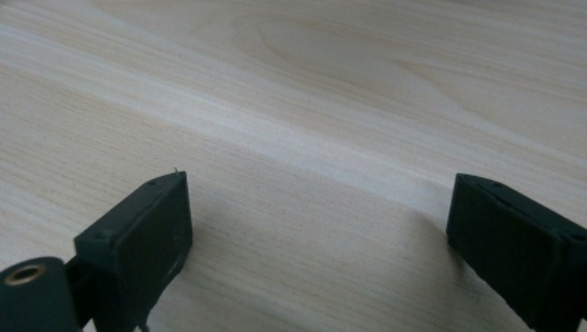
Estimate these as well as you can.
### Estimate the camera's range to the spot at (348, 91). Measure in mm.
I'd say 132 mm.

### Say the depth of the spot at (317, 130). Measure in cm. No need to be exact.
Maybe 12 cm.

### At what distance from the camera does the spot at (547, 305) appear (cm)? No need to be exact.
Approximately 6 cm.

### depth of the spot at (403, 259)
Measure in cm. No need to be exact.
The depth is 10 cm.

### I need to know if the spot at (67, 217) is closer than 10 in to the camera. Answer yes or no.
Yes

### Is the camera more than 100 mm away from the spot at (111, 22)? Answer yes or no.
Yes

